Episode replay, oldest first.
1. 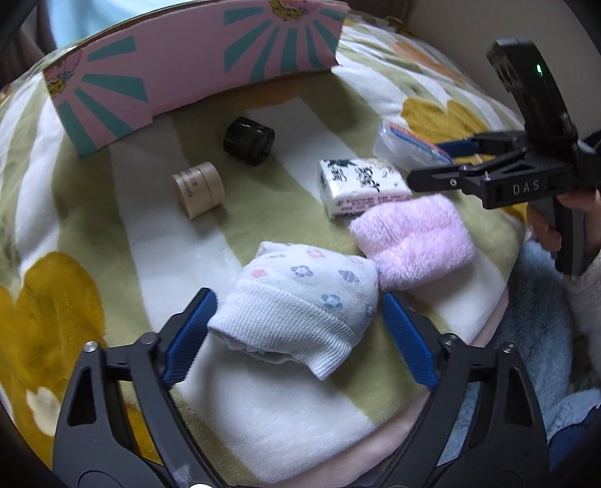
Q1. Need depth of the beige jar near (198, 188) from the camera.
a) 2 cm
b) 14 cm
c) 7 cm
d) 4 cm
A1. b

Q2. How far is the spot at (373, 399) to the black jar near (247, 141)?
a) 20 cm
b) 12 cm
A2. a

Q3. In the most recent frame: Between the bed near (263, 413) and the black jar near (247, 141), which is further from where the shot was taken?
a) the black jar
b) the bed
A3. a

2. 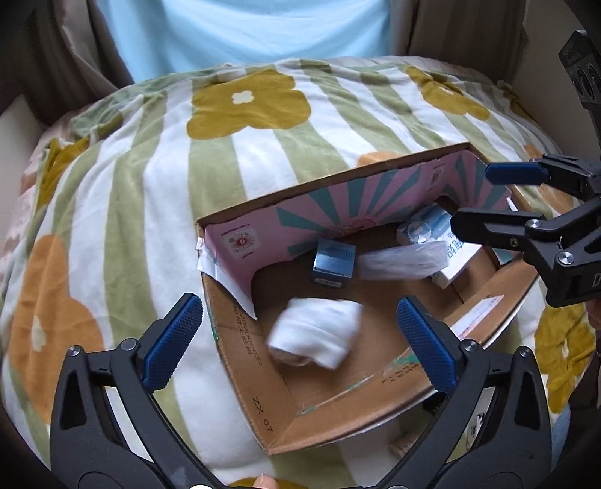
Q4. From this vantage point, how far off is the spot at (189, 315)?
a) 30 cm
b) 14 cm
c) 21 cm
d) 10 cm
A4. d

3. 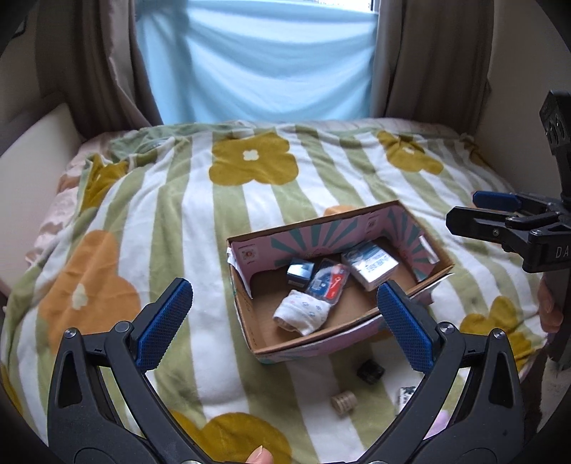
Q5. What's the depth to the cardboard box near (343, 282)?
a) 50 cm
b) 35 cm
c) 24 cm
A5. b

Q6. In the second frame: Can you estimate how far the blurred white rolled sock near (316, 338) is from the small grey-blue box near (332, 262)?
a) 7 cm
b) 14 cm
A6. a

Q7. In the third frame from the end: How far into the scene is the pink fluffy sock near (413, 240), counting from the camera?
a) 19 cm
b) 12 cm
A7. b

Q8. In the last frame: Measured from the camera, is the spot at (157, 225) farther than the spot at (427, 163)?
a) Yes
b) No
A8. b

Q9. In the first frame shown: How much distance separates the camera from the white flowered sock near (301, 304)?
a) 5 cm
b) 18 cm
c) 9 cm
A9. c

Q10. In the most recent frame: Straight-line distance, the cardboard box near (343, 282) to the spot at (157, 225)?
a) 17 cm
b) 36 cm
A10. b

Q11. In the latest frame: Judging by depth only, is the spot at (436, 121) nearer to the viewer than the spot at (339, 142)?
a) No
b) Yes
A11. a

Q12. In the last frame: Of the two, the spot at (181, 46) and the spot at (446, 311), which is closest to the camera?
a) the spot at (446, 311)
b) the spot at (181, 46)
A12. a

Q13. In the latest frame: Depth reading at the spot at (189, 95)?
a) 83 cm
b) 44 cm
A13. a

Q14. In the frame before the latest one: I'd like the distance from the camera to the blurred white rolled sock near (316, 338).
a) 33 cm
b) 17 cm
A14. b

